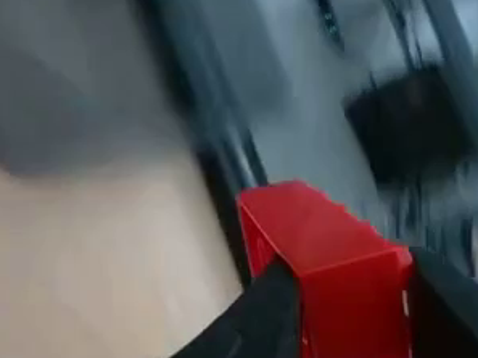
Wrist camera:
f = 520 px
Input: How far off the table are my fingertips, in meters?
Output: 0.163
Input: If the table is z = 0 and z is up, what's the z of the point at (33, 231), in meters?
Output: 0.000
